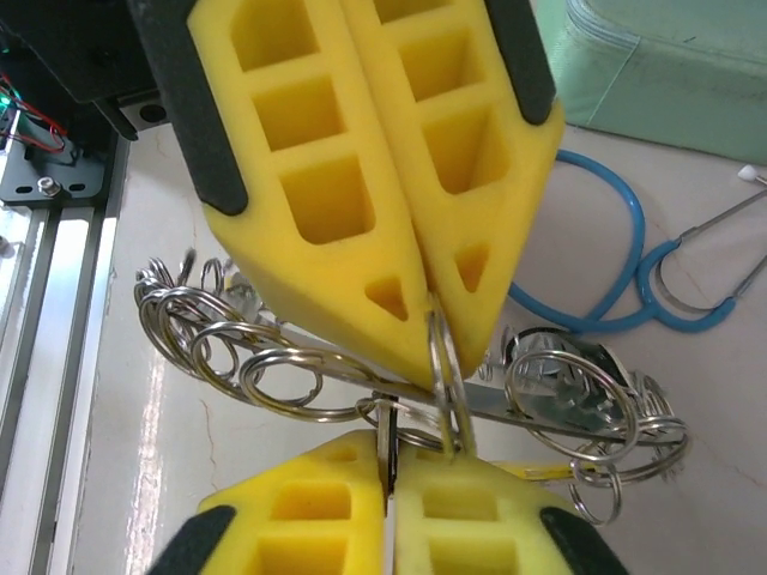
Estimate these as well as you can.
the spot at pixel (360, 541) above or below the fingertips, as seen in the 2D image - below
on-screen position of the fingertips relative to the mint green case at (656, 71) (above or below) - below
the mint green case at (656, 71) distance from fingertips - 380 mm
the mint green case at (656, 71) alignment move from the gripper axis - 201 mm to the right; 60 mm up
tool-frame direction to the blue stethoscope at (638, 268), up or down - down
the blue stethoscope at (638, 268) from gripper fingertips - 317 mm
